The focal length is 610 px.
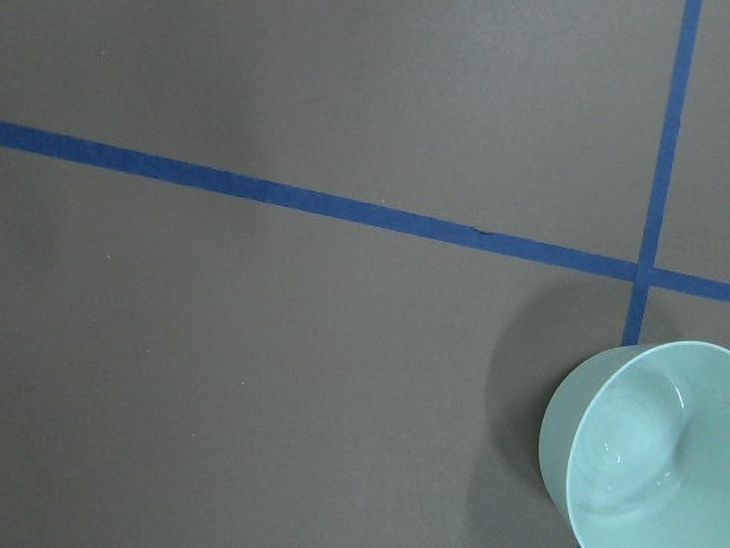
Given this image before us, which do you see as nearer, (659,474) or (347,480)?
(347,480)

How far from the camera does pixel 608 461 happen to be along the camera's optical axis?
1.064 ft

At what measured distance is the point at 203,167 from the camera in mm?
269

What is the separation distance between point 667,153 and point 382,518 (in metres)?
0.239

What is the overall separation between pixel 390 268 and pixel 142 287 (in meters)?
0.113

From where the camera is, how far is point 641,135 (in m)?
0.319

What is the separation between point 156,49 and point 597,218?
227mm

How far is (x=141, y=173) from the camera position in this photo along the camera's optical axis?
0.263 meters

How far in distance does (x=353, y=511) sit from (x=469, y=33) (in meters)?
0.237

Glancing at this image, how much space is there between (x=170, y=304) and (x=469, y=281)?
0.465ft

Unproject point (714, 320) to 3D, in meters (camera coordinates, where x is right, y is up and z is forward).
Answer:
(0.193, -0.026, 0.338)

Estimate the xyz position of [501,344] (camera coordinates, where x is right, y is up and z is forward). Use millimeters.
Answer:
(69, -35, 309)

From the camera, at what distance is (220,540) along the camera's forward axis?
283 millimetres

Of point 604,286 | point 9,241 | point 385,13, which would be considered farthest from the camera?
point 604,286

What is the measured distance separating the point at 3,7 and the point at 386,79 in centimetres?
16.3

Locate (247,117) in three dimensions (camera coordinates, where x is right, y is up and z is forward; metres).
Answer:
(-0.053, 0.070, 0.272)

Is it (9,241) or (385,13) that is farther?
(385,13)

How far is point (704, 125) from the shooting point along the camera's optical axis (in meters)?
0.327

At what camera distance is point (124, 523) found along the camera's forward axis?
273 mm

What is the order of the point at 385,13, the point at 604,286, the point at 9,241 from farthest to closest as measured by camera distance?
the point at 604,286 > the point at 385,13 > the point at 9,241

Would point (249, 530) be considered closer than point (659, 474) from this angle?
Yes

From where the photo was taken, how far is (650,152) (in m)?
0.321

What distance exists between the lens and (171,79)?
26.3cm
